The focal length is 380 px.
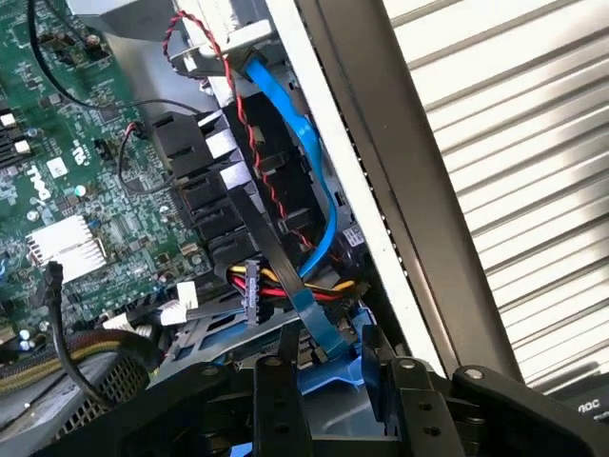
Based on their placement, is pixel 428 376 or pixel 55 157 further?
pixel 55 157

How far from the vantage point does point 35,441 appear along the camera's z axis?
182mm

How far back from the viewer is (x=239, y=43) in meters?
0.156

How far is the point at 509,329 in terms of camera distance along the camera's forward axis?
364mm

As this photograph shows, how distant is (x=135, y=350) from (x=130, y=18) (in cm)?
20.5

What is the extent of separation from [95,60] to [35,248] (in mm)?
152

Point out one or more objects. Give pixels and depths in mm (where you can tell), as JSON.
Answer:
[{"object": "disk", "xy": [330, 379], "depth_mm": 207}, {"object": "blue cable", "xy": [330, 228]}]

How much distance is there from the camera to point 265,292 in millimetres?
139

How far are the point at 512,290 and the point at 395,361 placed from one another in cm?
30.6

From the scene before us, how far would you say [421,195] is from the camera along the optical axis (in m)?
0.162

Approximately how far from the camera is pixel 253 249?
0.235 metres

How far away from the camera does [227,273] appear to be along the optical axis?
0.145 meters

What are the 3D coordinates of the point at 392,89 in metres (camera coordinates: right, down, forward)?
(0.037, -0.060, 0.156)

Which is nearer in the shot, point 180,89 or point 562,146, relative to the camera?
point 180,89

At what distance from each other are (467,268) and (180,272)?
0.225 meters

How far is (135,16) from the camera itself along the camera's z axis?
0.726 ft

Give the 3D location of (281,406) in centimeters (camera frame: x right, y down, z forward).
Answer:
(-0.5, 3.9, 8.4)

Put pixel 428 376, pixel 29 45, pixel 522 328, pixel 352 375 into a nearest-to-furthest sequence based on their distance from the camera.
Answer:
1. pixel 428 376
2. pixel 352 375
3. pixel 29 45
4. pixel 522 328
